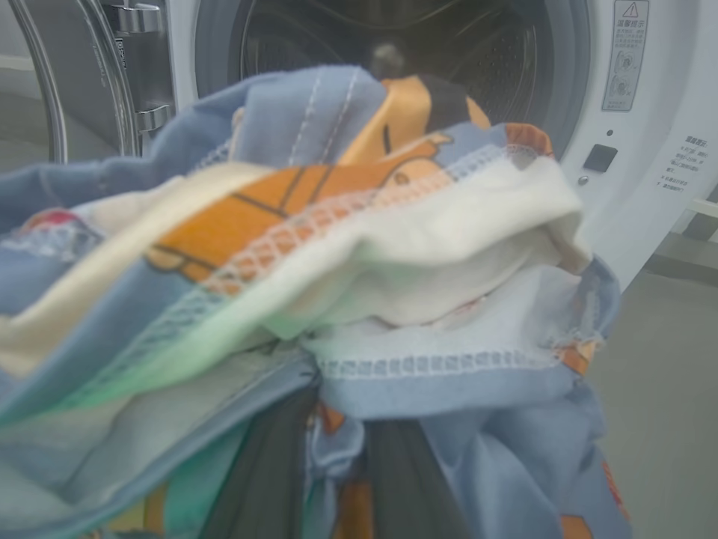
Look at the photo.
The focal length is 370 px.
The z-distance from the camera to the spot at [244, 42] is 283mm.
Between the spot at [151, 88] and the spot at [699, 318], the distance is 1300mm.
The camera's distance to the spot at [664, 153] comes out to 296mm.
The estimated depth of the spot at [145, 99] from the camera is 275mm.
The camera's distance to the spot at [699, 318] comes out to 985mm.
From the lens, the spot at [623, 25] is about 260mm away.
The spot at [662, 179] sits 309mm from the camera.
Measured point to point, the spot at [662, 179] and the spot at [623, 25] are 127mm apart.
